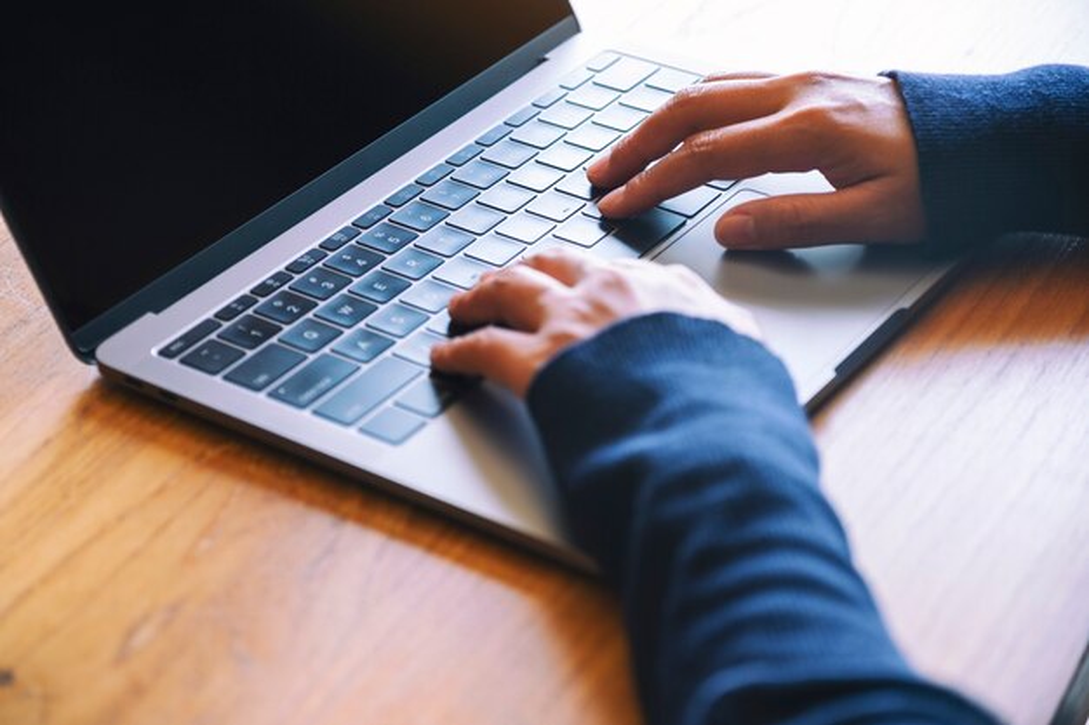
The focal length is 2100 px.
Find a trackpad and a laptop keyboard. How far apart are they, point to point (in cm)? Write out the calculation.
Trackpad: pixel (806, 289), depth ≈ 82.1 cm
Laptop keyboard: pixel (430, 256), depth ≈ 84.9 cm
Difference across the image ≈ 14.9 cm
Depth difference = 84.9 − 82.1 = 2.8 cm
Distance = √(difference across the image² + depth difference²) = √(14.9² + 2.8²) = 15.2 cm
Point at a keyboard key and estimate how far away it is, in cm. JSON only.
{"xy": [367, 392], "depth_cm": 77.5}
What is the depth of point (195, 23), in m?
0.835
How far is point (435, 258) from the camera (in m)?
0.848
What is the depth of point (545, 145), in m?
0.919
